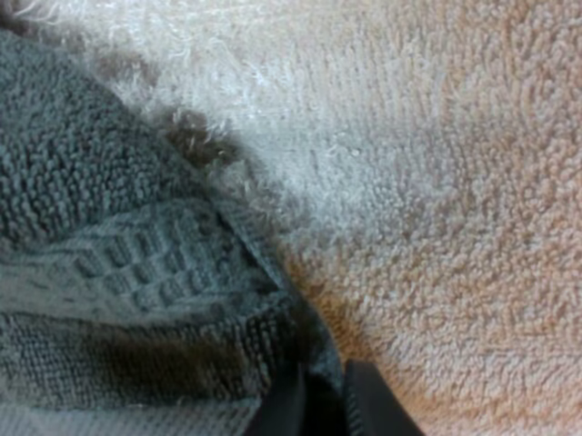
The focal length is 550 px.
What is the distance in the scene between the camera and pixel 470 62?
0.415ft

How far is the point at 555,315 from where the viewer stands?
138mm

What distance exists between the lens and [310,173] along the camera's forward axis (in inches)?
5.45

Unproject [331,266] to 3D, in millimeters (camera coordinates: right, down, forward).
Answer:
(9, 10, 143)

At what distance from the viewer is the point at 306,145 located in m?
0.14

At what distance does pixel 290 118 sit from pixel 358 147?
0.02 meters

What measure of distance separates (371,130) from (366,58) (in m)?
0.02

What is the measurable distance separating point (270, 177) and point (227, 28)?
0.122 feet

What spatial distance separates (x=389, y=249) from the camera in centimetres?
14.0

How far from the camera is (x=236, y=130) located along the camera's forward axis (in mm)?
138

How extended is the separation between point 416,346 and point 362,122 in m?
0.06

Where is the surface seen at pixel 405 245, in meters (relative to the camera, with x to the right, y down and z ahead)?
(0.027, 0.005, 0.139)

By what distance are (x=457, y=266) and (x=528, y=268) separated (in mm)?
17

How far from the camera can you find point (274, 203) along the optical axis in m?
0.14

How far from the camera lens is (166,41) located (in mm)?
136

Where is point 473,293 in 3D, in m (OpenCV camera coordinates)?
(0.044, 0.017, 0.140)

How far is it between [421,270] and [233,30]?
75mm

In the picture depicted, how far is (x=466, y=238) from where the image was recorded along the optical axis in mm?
136
